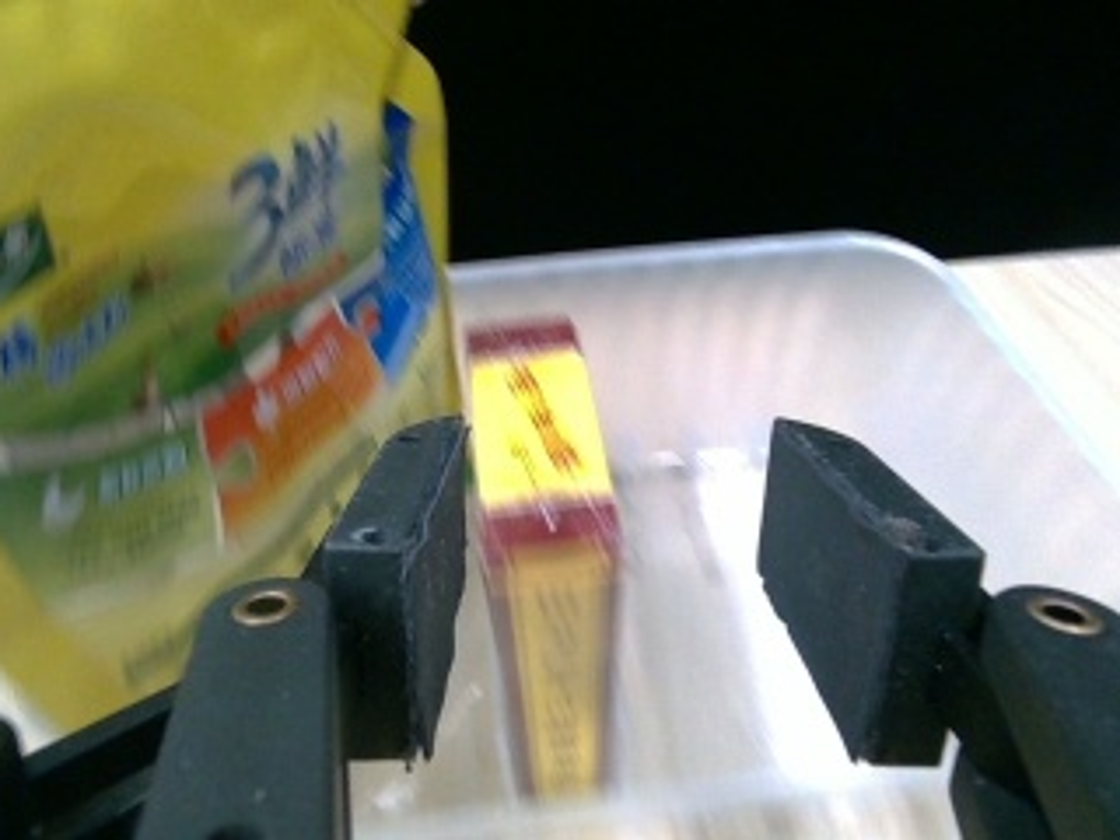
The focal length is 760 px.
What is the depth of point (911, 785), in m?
0.21
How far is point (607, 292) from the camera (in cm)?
23.5
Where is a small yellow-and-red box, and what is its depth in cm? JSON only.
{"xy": [544, 561], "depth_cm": 12.8}
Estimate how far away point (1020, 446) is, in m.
0.20
